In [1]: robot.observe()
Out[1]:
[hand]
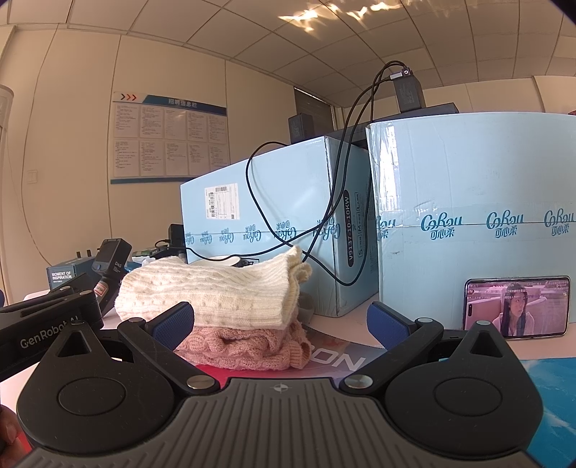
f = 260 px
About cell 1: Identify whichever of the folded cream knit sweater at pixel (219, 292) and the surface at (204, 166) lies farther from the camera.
the surface at (204, 166)
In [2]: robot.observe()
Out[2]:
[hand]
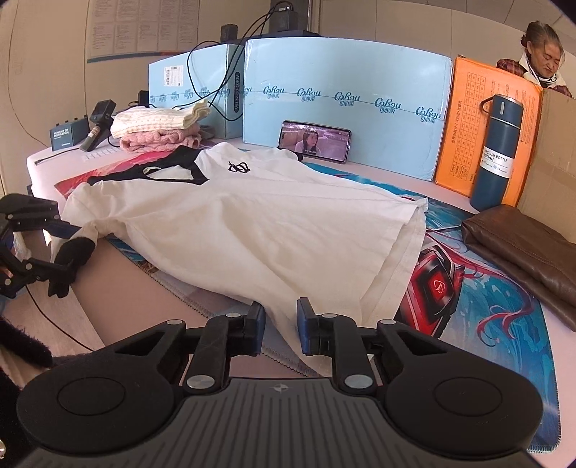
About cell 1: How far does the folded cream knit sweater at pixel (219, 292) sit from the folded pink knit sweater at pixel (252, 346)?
0.06 m
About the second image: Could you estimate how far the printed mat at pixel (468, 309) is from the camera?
0.19 m
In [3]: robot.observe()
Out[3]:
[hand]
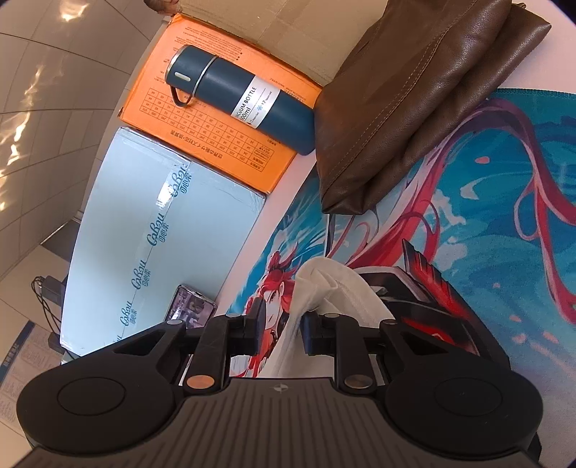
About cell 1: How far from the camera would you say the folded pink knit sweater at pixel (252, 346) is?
0.25 m
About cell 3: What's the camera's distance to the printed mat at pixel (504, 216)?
0.09 m
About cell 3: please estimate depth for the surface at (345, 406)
0.05 m
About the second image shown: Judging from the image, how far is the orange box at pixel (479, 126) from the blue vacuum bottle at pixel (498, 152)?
0.09 m
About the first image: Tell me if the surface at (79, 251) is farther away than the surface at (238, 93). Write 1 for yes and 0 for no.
0
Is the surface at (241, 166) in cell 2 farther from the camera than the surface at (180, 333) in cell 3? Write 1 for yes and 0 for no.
1
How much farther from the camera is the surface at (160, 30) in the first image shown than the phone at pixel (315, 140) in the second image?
1.15 m
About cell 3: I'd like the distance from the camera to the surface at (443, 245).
0.11 m
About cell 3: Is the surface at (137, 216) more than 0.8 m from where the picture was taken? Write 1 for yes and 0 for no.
0
